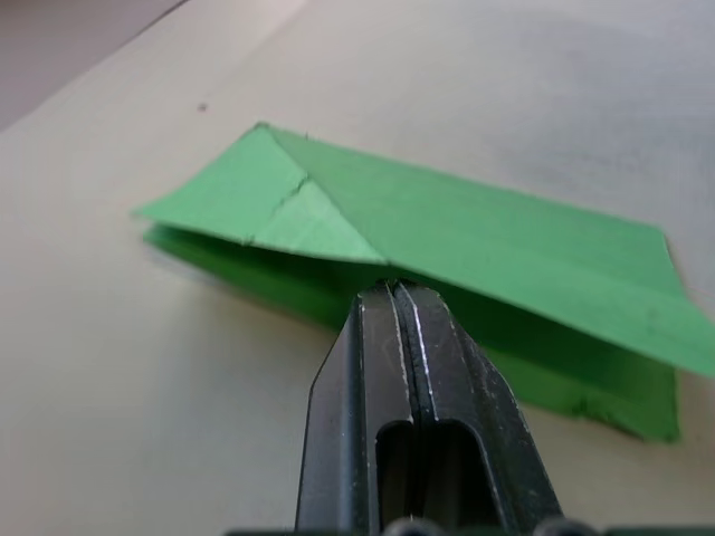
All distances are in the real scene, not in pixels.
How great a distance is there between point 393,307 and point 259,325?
4.3cm

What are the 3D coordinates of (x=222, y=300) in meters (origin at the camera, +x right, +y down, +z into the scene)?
(-0.033, 0.008, 0.109)

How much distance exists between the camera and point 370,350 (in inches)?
2.59

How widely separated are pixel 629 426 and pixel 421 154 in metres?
0.101

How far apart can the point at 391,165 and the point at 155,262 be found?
77mm

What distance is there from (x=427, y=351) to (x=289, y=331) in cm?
4.6

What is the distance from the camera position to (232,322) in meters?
0.106

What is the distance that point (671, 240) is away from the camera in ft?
0.433

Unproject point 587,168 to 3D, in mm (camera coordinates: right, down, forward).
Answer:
(80, -35, 153)

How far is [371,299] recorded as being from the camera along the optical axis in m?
0.076

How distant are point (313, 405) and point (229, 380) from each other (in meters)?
0.040

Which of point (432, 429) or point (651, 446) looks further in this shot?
point (651, 446)

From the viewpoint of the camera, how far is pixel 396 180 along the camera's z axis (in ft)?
0.439

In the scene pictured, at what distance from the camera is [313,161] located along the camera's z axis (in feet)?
0.417

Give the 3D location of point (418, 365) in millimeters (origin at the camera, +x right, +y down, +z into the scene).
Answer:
(9, 15, 65)

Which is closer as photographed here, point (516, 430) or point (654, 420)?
point (516, 430)

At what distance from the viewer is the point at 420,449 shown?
0.198 ft

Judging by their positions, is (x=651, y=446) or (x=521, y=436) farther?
(x=651, y=446)

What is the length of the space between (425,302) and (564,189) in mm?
97

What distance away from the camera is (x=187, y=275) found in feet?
0.371

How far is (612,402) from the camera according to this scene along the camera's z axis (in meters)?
0.095
